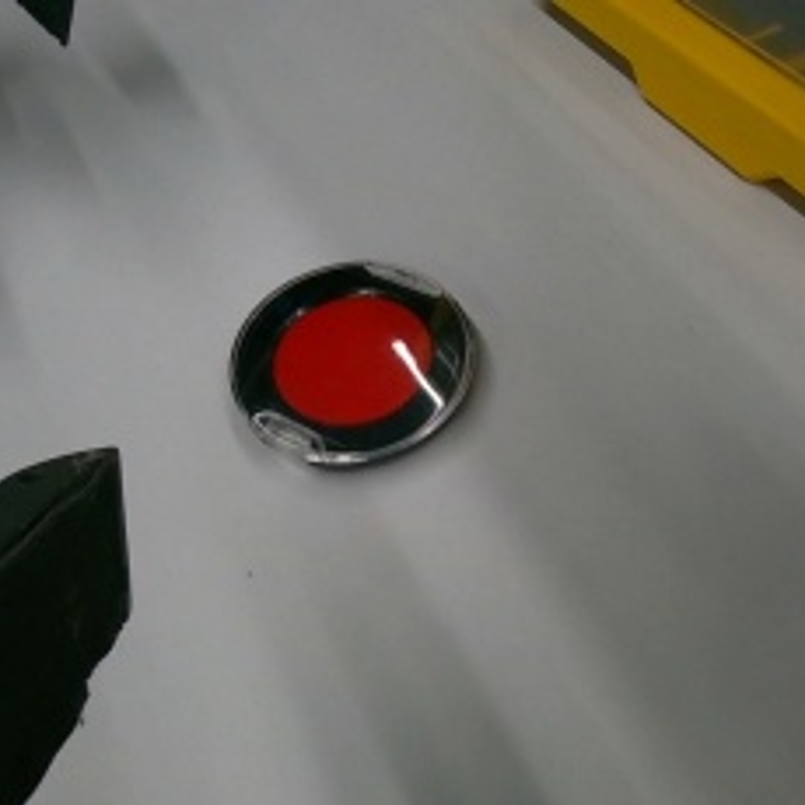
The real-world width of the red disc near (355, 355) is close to 0.039 meters.
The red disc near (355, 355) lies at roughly 0.192 meters from the camera.
